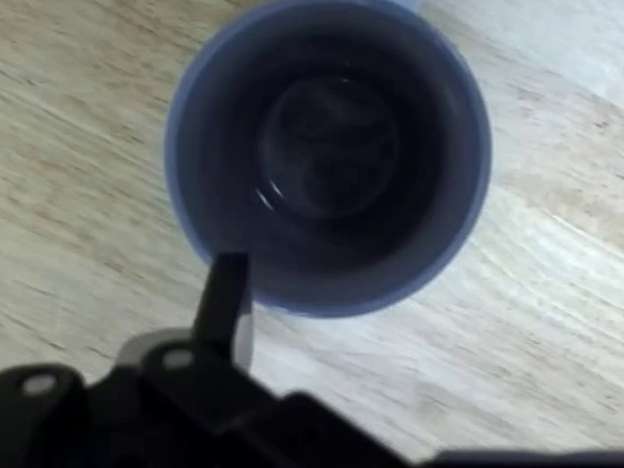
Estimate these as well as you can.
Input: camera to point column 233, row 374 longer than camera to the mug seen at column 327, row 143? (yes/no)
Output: No
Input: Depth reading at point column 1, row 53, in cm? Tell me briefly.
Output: Point column 1, row 53 sits about 32.5 cm away.
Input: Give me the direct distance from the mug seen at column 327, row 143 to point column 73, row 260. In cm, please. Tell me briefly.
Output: Roughly 11.9 cm.
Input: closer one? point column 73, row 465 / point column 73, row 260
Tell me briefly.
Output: Point column 73, row 465 is closest.
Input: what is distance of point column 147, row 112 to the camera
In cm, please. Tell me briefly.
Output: 32.6 cm from the camera.
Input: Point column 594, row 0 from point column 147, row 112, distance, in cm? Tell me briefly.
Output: My estimate is 18.9 cm.
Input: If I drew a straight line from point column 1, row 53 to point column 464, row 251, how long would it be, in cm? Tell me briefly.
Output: Approximately 21.1 cm.
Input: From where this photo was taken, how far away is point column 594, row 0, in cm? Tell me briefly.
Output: Estimated at 31.3 cm.
